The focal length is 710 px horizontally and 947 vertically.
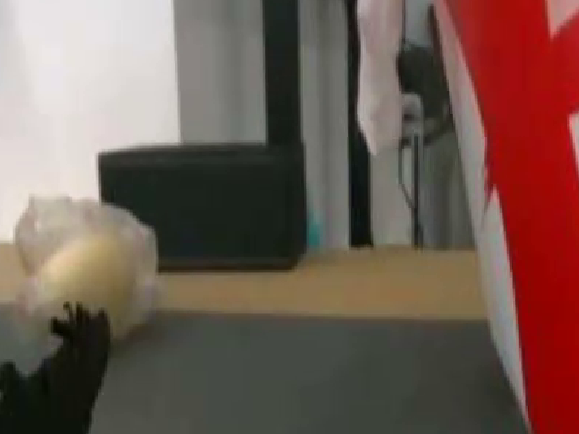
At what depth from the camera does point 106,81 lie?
93.5 cm

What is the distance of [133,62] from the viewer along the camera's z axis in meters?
0.922

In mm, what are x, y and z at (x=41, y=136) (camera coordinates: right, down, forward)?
(-319, -75, 970)

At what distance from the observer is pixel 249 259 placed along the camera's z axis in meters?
0.746

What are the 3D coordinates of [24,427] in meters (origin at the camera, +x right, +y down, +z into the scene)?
(-0.036, 0.022, 0.098)

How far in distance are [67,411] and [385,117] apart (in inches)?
8.51

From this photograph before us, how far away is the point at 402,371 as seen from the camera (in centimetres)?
43.8

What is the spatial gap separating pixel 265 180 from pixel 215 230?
6.6 centimetres

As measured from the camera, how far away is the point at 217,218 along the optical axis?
74.9cm

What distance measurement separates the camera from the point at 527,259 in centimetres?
21.3

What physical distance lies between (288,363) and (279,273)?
27.2cm

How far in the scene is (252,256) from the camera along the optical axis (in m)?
0.746

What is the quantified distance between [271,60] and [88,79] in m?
0.232

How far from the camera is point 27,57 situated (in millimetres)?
964

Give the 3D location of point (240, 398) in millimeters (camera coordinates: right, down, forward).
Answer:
(-28, 80, 415)

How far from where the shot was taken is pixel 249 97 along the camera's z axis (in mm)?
1099

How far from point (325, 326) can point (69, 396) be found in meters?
0.432
